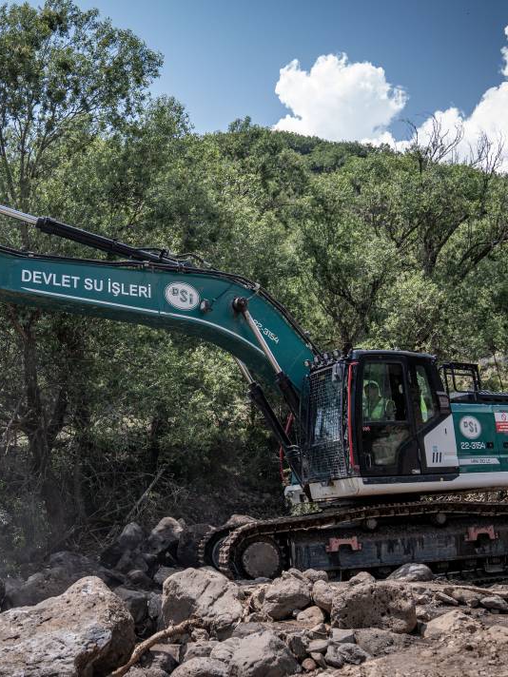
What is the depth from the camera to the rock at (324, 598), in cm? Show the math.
Edge pixels: (325, 581), (325, 611)
True span parallel to the image plane ~ 26.5 cm
Span in pixels = 611 - 581 = 30 px
Focal length ~ 730 px
Depth = focal length * true span / span in pixels = 730 * 26.5 / 30 = 644.8 cm
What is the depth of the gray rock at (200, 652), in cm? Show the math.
Edge pixels: (182, 651), (217, 643)
True span parallel to the image plane ~ 27.2 cm
Span in pixels = sqrt((217 - 182)**2 + (651 - 643)**2) = 36 px
Depth = focal length * true span / span in pixels = 730 * 27.2 / 36 = 551.6 cm
